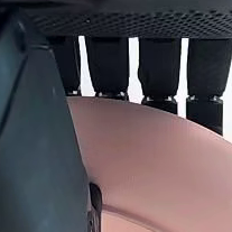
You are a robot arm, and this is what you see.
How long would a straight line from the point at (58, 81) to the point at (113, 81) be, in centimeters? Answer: Estimated: 6.8 cm.
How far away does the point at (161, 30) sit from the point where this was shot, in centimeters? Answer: The point at (161, 30) sits about 7.5 cm away.
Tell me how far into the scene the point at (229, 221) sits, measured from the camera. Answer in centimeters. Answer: About 11.5 cm from the camera.
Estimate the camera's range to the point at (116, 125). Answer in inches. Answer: The camera is 4.5 in from the point at (116, 125).
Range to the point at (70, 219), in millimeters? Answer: Its depth is about 72 mm.
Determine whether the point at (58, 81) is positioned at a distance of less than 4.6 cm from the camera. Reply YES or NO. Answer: NO
